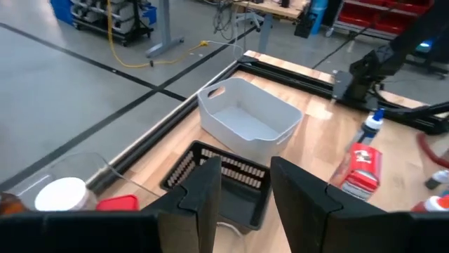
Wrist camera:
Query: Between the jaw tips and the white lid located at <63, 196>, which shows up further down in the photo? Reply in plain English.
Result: The white lid located at <63, 196> is further down in the photo.
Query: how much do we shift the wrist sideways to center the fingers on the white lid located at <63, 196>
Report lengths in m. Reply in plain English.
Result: The sideways correction needed to align the end effector with the white lid located at <63, 196> is 0.182 m left.
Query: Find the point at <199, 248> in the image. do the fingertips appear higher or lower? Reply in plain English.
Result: In the image, the fingertips appear higher than the point at <199, 248>.
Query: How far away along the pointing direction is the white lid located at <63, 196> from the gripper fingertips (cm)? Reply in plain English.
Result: The forward offset of the white lid located at <63, 196> from the gripper's fingertips along the gripper's pointing direction is 10.1 cm.
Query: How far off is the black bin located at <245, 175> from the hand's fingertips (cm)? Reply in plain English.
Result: From the fingertips, the distance to the black bin located at <245, 175> comes to 29.6 cm.
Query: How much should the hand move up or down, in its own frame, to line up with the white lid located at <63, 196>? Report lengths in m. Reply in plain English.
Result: In the end effector's frame, the vertical correction needed to align with the white lid located at <63, 196> is 0.093 m down.
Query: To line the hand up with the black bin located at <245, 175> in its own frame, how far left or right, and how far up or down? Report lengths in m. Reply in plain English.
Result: To center the black bin located at <245, 175> on the tool axis, the gripper moves 0.023 m right and 0.157 m down.
